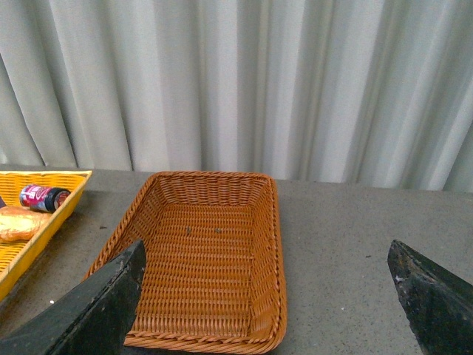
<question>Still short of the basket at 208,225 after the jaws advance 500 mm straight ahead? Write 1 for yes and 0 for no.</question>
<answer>0</answer>
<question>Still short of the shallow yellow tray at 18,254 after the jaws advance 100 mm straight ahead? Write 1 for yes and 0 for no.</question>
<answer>1</answer>
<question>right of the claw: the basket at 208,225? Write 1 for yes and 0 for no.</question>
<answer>0</answer>
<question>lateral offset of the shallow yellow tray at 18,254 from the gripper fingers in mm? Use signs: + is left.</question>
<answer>+304</answer>
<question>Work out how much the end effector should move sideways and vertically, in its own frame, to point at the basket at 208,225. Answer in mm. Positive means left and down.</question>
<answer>[+61, +263]</answer>
